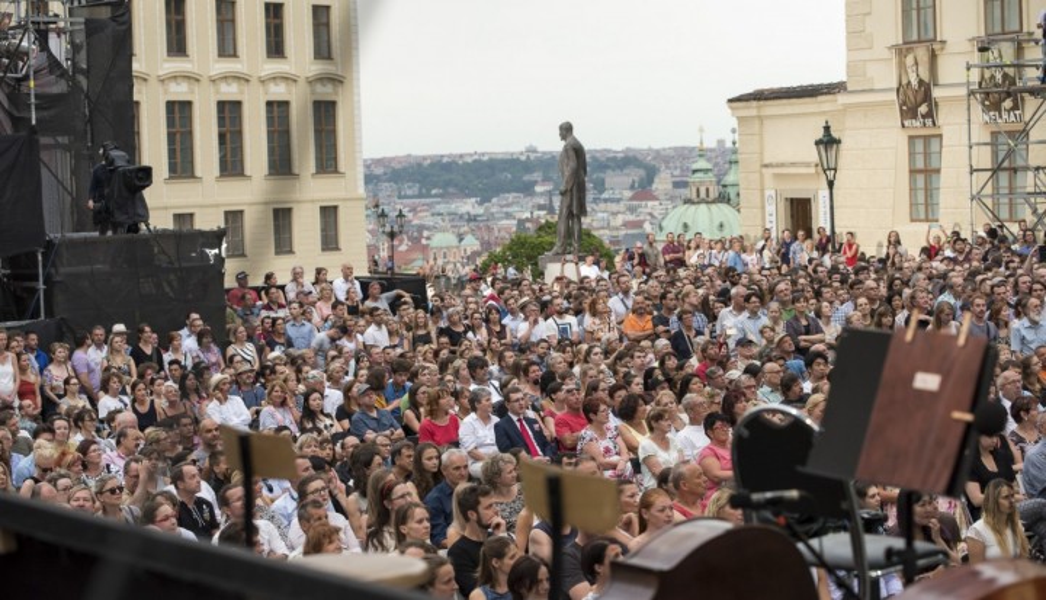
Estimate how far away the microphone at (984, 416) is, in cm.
376.0
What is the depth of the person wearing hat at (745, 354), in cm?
1640.6
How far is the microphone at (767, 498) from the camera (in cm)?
417.6
